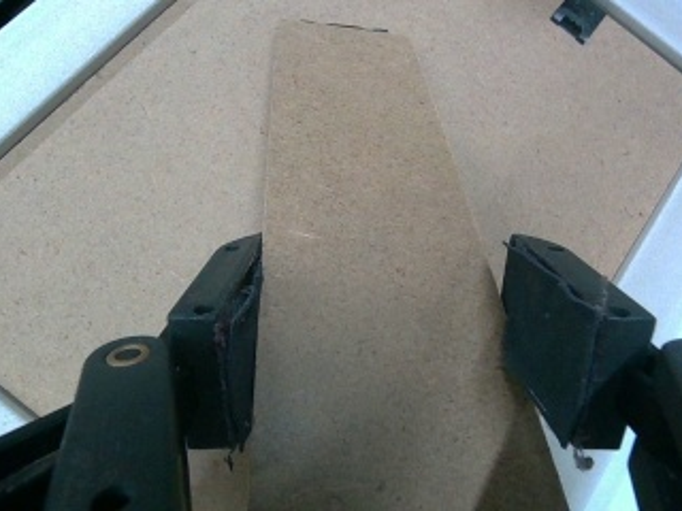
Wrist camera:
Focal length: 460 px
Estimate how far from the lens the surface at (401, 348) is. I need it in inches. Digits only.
3.6
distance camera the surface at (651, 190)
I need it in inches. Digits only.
6.8
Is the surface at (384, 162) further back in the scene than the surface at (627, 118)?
No.
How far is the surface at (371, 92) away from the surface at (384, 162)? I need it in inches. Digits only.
1.4
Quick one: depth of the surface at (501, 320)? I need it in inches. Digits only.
3.9
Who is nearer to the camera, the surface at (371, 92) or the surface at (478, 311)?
surface at (478, 311)
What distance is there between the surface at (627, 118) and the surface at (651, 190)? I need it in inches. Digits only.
1.3
